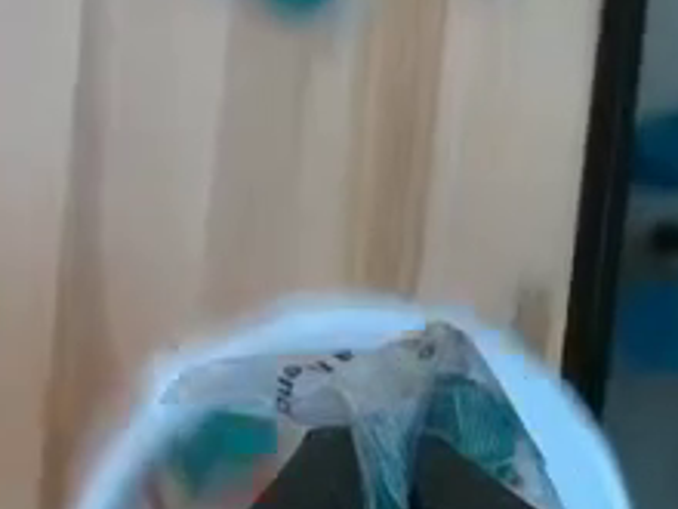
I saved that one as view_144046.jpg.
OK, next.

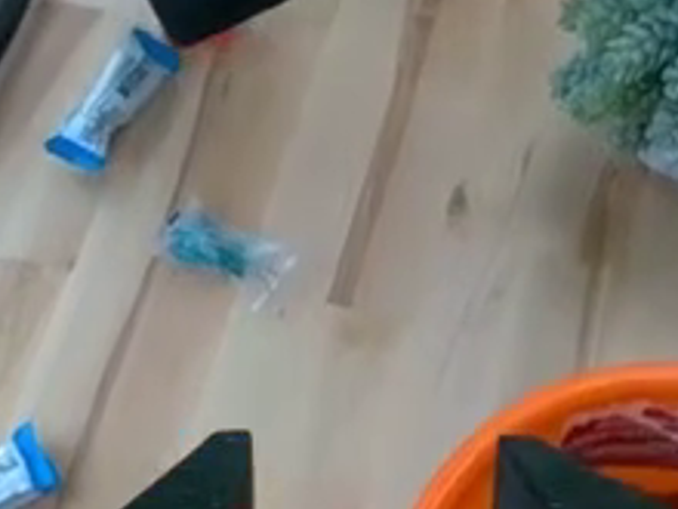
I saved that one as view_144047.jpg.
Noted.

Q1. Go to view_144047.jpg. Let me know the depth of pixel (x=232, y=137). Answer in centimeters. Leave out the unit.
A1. 52.4

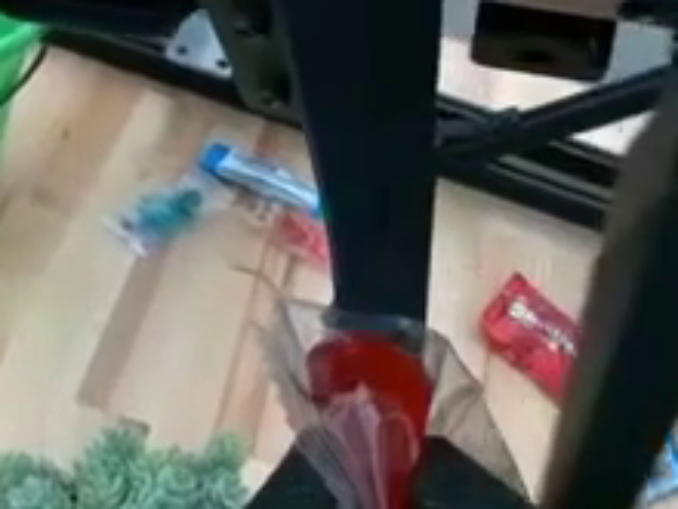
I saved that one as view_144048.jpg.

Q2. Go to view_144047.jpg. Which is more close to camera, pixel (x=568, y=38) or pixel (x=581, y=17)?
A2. pixel (x=581, y=17)

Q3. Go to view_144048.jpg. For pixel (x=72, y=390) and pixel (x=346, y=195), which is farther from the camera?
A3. pixel (x=72, y=390)

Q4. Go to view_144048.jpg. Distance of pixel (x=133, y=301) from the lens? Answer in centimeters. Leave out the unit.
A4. 57.7

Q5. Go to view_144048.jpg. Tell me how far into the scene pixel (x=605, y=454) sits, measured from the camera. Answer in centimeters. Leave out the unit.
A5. 11.9

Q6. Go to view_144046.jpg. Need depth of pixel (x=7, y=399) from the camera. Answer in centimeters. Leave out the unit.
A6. 29.9

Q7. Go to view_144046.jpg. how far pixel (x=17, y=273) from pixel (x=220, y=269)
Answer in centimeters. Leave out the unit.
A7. 6.4

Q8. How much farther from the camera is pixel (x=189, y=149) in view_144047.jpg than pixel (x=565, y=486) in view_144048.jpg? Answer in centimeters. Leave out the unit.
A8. 40.4

